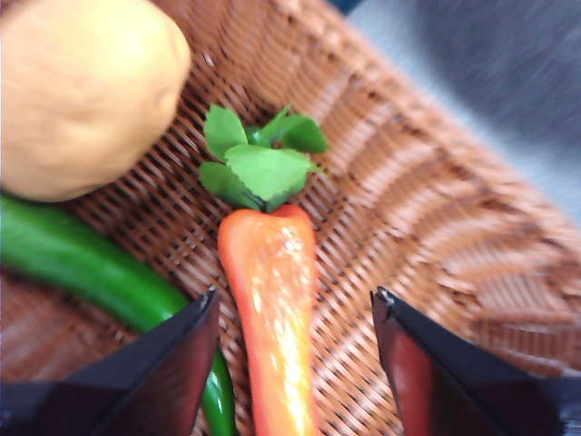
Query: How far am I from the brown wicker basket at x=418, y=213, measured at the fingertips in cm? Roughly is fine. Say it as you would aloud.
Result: Nine centimetres.
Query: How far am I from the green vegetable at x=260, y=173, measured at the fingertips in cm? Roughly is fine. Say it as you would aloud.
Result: Five centimetres.
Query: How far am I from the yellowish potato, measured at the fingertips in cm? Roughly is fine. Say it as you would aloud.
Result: Eleven centimetres.
